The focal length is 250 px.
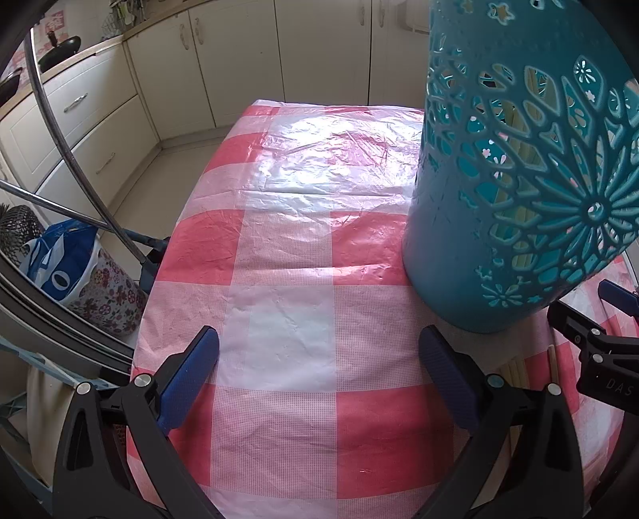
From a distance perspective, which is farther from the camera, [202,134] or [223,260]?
[202,134]

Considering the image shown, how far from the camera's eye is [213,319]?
0.12 meters

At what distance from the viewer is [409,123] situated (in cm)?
25.5

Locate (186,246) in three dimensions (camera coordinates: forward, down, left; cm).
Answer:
(15.0, -0.9, 8.9)

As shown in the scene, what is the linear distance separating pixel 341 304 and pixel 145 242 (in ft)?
2.10

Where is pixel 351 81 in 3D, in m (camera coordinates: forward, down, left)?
(0.825, -0.744, -0.140)

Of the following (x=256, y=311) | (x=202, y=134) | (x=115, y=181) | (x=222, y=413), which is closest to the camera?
(x=222, y=413)

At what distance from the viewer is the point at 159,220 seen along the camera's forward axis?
0.82 metres

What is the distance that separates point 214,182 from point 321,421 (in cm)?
18.9

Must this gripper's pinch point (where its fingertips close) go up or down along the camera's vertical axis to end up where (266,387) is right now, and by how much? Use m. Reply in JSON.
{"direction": "down", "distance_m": 0.026}

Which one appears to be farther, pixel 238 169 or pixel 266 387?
pixel 238 169

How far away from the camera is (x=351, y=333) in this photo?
121 millimetres

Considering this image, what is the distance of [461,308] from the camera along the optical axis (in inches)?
4.11

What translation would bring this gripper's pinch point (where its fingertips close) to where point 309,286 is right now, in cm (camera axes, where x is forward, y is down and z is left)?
(0.5, -2.0, 0.4)

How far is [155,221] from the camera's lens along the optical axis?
826mm

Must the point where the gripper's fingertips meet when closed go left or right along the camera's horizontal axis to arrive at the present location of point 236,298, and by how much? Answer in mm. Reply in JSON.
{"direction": "left", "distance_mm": 46}

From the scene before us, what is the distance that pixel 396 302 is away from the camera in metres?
0.13

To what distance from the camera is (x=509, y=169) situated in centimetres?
4.8

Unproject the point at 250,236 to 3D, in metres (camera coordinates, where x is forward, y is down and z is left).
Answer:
(0.154, -0.015, 0.044)

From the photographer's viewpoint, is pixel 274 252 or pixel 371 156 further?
pixel 371 156

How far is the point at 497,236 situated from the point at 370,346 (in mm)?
80

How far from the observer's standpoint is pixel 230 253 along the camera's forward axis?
0.15 meters

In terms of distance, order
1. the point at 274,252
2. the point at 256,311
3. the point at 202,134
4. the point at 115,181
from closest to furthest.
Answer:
1. the point at 256,311
2. the point at 274,252
3. the point at 115,181
4. the point at 202,134

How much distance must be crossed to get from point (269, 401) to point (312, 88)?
1.11 m

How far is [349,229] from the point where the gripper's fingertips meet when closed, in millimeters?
64

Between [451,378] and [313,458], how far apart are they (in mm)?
70

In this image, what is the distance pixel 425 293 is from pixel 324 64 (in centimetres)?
103.8
